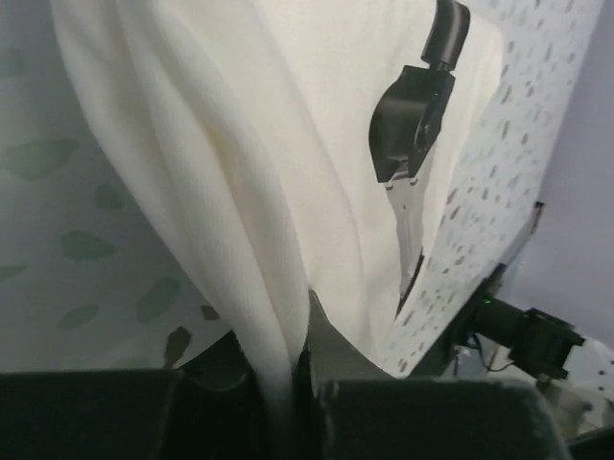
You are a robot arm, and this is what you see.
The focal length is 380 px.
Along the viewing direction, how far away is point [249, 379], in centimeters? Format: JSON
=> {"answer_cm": 6.6}
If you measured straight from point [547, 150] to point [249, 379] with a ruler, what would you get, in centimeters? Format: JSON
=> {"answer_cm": 67.4}
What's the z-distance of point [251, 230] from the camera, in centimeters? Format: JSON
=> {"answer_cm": 9.2}
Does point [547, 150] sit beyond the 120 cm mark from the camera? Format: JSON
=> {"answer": false}
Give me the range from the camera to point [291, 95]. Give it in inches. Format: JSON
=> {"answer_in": 5.4}
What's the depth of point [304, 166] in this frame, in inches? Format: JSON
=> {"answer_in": 5.7}
